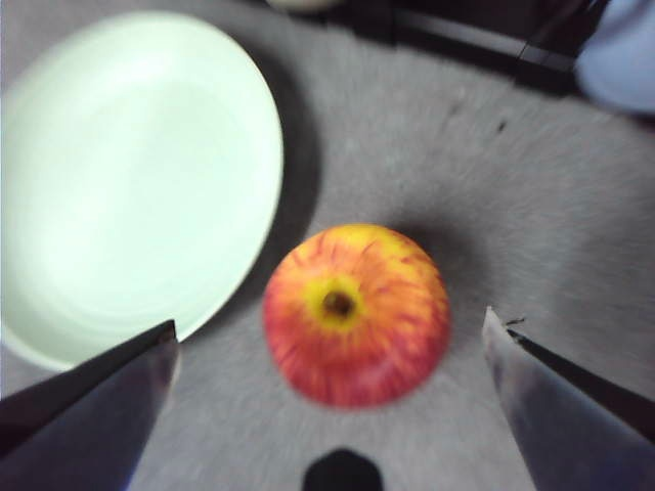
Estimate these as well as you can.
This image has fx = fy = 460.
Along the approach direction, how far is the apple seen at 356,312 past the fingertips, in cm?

2.9

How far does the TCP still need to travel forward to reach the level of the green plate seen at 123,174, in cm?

15.2

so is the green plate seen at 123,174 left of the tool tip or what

Yes.

